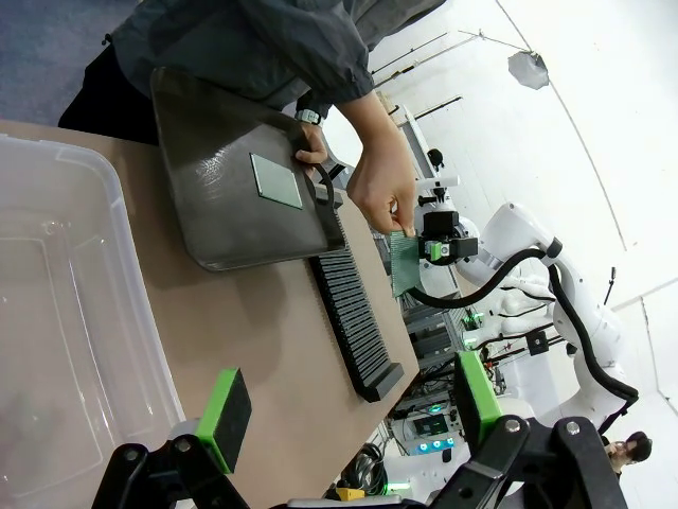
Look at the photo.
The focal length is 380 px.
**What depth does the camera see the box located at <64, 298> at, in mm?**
About 319 millimeters.

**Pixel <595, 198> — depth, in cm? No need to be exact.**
About 286 centimeters.

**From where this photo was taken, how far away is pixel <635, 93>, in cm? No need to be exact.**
About 258 centimeters.

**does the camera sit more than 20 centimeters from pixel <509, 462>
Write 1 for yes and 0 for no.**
0

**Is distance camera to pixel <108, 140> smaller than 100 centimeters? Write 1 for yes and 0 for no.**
1

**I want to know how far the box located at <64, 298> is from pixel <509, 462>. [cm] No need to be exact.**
About 40 centimeters.

